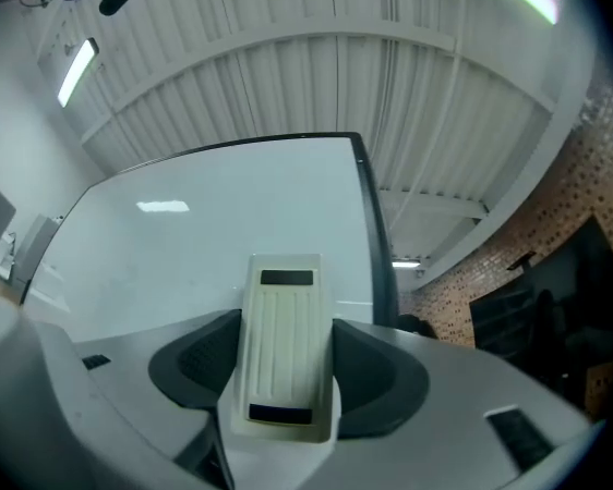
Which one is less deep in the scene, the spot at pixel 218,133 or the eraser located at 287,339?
the eraser located at 287,339
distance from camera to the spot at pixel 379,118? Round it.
around 97 cm
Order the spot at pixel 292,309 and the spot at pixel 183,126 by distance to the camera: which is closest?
the spot at pixel 292,309
